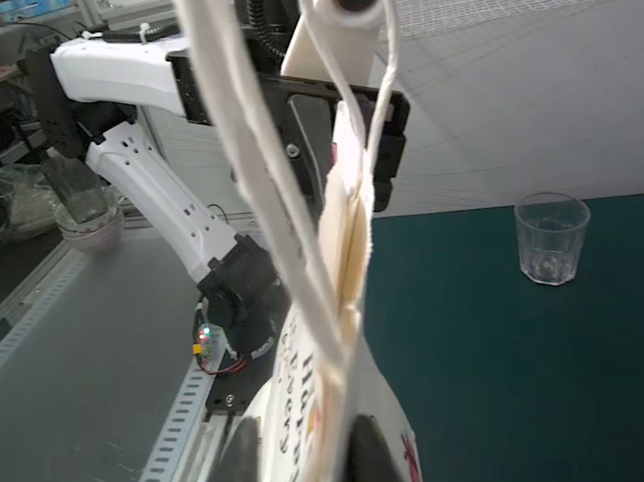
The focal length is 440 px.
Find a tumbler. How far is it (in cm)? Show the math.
Pixel: (549, 238)
Edges: (534, 282), (557, 194)
Apparent size = √((557 − 534)² + (282 − 194)²) = 91 px
True size ≈ 11.5 cm
Distance from the camera = focal length × true size ÷ apparent size = 440 × 11.5 ÷ 91 = 55.6 cm
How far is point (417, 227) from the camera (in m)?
0.742
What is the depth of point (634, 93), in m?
0.634
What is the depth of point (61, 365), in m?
0.659
